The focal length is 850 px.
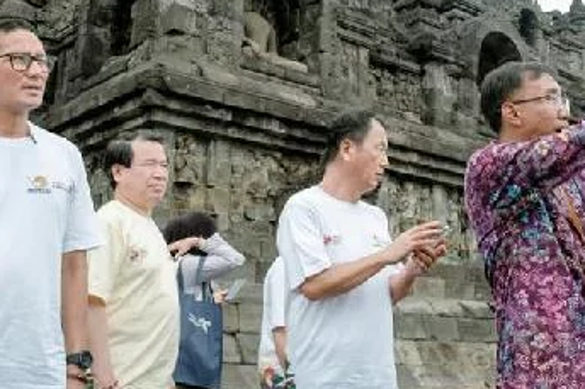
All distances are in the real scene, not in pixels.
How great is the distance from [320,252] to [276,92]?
6.68m

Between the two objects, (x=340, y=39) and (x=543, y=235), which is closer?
(x=543, y=235)

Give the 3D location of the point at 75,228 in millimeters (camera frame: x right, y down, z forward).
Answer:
(-754, 114, 3046)

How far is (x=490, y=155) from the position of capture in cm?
287

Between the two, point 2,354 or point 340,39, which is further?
point 340,39

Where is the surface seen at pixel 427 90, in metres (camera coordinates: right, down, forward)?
(2.06, -1.58, 12.84)

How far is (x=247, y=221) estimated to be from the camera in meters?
9.03

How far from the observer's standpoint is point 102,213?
3987mm

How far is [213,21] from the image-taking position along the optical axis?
32.3 feet

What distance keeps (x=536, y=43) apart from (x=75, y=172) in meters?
19.1

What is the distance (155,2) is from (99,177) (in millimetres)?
2109

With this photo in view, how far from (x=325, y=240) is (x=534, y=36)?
18623 millimetres

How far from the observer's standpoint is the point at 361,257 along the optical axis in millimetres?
3432

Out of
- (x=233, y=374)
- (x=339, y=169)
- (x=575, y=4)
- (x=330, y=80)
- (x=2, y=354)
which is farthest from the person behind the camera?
(x=575, y=4)

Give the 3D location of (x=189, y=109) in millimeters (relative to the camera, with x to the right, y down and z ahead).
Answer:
(-1044, -872, 8726)

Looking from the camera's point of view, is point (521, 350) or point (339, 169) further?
point (339, 169)

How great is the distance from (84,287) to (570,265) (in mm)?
1680

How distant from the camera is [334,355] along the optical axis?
332 cm

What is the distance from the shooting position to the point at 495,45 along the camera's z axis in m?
14.2

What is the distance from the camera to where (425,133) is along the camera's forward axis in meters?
11.7

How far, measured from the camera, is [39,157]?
291 centimetres

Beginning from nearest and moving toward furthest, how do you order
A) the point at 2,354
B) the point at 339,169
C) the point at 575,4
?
the point at 2,354 → the point at 339,169 → the point at 575,4

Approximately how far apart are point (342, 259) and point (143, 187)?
1.24m
